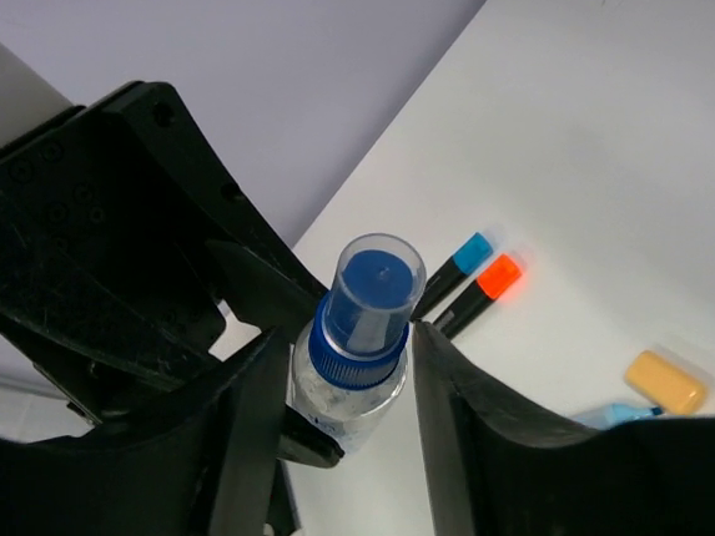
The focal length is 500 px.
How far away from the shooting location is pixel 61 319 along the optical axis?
0.129m

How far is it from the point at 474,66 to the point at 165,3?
1.154ft

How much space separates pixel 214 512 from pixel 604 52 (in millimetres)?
496

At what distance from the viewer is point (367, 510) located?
1.410 ft

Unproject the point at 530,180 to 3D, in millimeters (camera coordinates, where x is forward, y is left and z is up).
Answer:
(443, -157, 80)

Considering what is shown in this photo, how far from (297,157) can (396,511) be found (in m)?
0.463

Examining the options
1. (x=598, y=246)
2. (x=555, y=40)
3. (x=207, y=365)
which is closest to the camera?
(x=207, y=365)

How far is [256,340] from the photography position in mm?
128

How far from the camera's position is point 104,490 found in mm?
51

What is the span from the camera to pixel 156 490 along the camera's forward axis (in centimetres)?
6.0

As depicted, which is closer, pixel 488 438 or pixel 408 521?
pixel 488 438

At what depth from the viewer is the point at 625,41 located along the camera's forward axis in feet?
1.400

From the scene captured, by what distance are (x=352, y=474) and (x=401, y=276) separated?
0.407 meters

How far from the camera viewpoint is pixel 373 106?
0.670 metres

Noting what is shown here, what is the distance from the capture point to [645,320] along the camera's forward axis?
32.0cm

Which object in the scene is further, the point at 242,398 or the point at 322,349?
the point at 322,349

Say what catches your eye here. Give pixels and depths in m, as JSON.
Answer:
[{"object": "spray bottle", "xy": [353, 340], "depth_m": 0.110}]

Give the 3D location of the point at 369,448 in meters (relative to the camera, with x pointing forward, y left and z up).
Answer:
(0.457, -0.012, -0.168)
